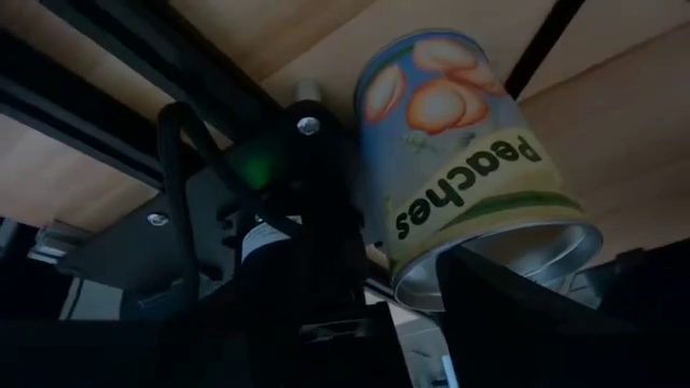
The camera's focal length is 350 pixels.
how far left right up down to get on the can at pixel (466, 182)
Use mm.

26 mm right and 23 mm up

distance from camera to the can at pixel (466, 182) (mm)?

106 mm

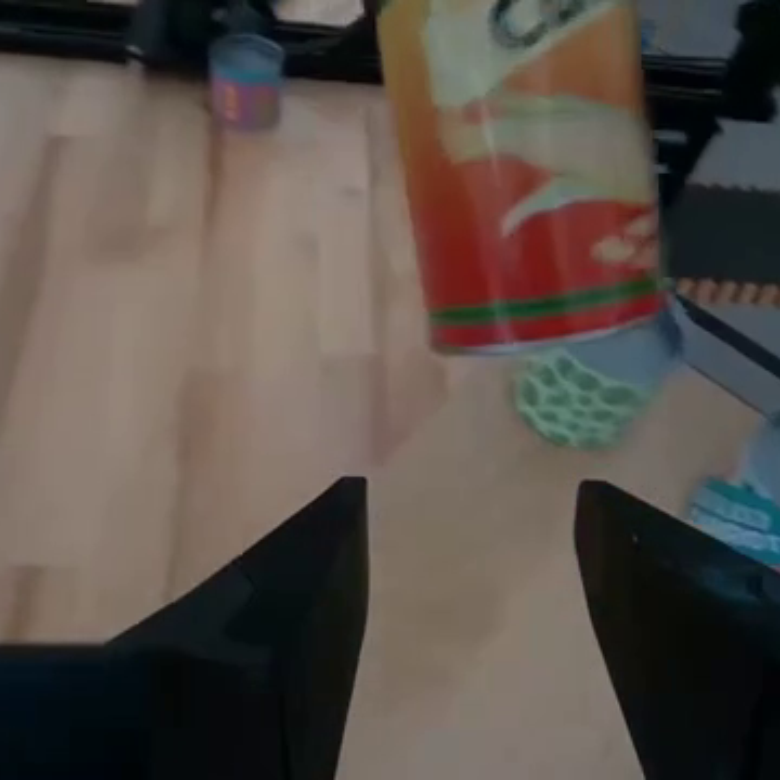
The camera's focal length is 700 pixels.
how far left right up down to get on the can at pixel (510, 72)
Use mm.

11 mm right and 71 mm up

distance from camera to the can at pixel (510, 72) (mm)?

170 mm

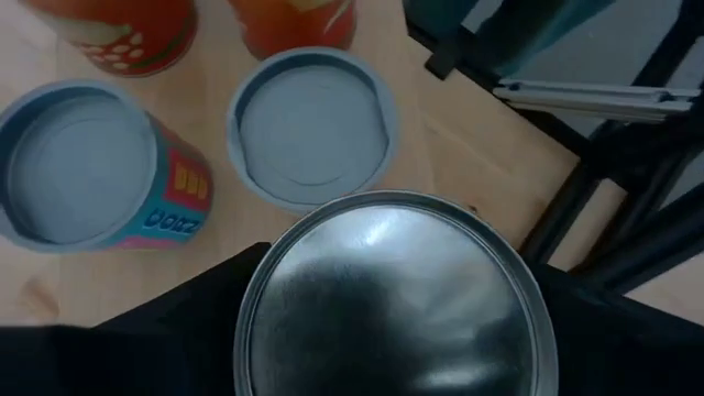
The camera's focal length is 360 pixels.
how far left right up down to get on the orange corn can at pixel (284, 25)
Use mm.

44 mm left and 77 mm up

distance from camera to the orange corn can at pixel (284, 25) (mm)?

171 mm

